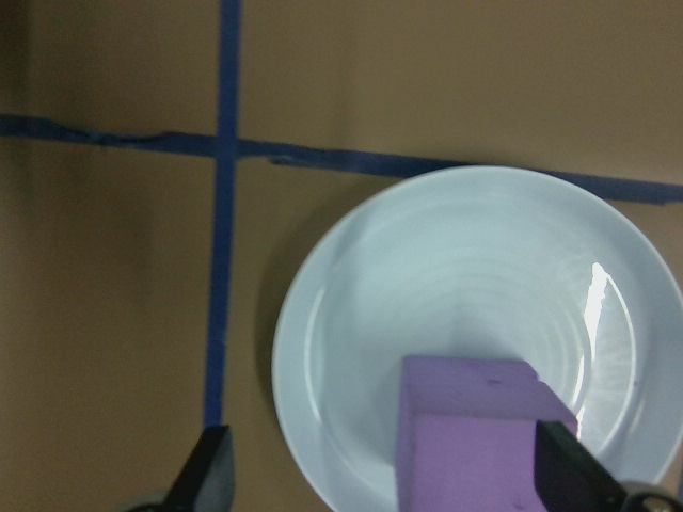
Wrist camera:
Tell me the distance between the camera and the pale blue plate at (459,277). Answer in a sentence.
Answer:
In camera coordinates, the pale blue plate at (459,277) has a depth of 24.1 cm.
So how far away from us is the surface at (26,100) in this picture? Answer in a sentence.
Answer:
Seen from the camera, the surface at (26,100) lies at a depth of 23.7 cm.
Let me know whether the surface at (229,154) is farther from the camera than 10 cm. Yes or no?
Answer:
Yes.
